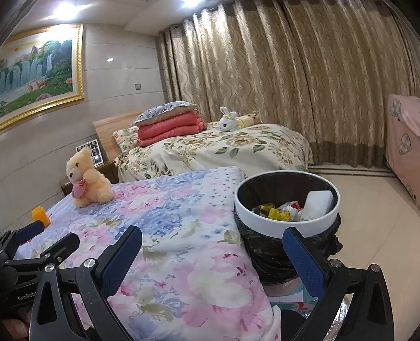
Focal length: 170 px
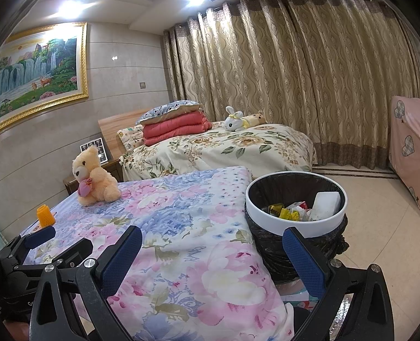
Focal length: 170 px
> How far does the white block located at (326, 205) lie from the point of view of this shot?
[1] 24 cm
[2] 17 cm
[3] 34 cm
1
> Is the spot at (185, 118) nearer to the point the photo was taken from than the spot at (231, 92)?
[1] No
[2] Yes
2
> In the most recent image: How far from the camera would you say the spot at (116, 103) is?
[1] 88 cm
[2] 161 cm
2
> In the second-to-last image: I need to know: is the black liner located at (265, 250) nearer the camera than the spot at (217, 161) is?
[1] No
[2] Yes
2
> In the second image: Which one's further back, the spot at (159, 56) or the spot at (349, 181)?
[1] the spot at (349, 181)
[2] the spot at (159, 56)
2
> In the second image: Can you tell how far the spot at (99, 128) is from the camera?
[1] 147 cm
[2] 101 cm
1
